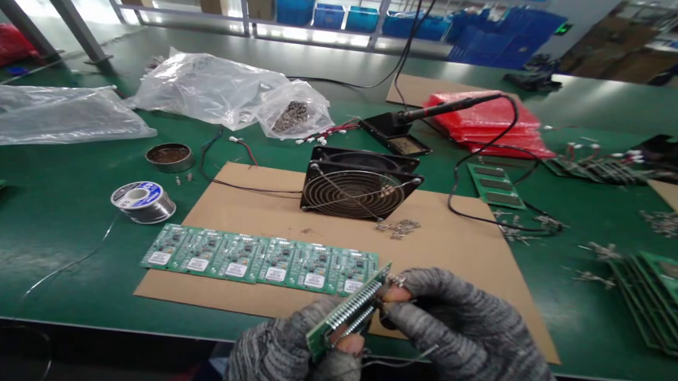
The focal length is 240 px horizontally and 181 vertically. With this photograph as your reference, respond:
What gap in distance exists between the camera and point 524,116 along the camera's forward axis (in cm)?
56.4

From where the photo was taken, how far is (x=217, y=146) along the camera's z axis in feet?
1.354

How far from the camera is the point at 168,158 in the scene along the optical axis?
353 mm

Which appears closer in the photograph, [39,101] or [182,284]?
[182,284]

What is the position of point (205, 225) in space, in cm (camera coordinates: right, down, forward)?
(-17.4, 5.9, 28.2)

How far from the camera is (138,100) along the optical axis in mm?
433

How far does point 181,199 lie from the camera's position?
0.314 m

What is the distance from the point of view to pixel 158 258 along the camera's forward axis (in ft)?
0.769

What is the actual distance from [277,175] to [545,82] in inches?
41.04

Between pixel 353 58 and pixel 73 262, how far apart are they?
5.713 m

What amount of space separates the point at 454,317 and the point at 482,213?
0.295 m

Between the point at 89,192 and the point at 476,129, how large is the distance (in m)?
0.694

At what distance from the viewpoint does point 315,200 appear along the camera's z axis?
300mm

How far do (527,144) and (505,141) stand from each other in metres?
0.043

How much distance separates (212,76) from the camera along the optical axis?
380mm

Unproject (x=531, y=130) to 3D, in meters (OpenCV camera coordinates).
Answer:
(0.384, -0.162, 0.553)

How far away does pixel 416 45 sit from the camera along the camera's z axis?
4639 millimetres

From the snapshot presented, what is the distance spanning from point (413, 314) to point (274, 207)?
0.229 m

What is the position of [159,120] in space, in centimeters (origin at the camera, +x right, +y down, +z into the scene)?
(-40.2, -20.9, 47.9)
